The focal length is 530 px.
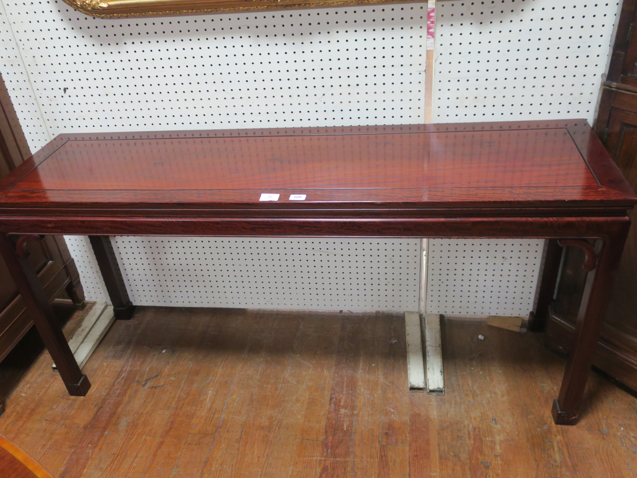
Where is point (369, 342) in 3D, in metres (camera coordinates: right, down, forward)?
(0.21, 0.44, 2.27)

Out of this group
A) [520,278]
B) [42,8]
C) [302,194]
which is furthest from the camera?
[520,278]

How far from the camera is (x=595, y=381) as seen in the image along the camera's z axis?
202cm

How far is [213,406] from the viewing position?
202 cm

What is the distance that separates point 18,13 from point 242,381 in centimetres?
157

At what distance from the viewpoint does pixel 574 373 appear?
1.75 metres

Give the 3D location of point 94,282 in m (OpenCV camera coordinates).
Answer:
(-1.05, 0.20, 2.49)

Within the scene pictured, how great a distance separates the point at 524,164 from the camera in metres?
1.55

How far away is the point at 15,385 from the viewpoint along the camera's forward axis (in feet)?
7.12

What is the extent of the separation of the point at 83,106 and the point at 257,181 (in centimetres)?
89

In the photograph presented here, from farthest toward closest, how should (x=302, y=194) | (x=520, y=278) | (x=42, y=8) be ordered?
(x=520, y=278) > (x=42, y=8) > (x=302, y=194)

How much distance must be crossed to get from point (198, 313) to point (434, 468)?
127cm

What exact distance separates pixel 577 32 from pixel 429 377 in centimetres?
129

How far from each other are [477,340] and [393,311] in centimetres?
37

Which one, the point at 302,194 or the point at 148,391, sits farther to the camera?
the point at 148,391

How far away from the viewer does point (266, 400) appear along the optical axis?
2.03 m

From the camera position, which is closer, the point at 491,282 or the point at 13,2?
the point at 13,2

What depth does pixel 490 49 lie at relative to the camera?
5.69 ft

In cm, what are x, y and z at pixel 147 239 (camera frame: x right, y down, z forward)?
(-74, 0, 229)

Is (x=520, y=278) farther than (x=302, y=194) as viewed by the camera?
Yes

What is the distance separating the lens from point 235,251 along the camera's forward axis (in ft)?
7.47

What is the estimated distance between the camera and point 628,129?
5.46ft

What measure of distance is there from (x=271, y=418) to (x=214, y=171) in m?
0.93
